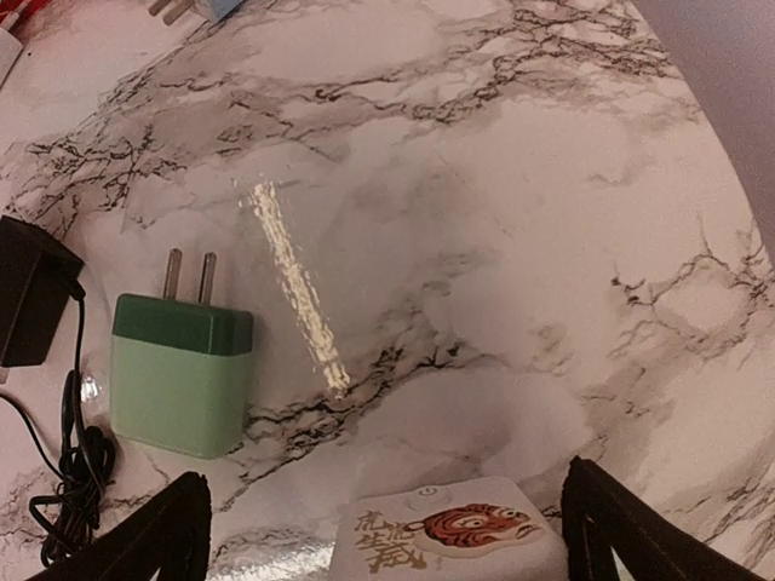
In the tool frame, the black adapter is offset from the fingertips by 121 millimeters to the left, 47 millimeters up and 44 millimeters forward.
Relative to where the gripper currently aims, the green charger lies 55 millimeters to the left and 22 millimeters up.
The remaining forward travel before the fingers are even with the green charger is 25 millimeters.
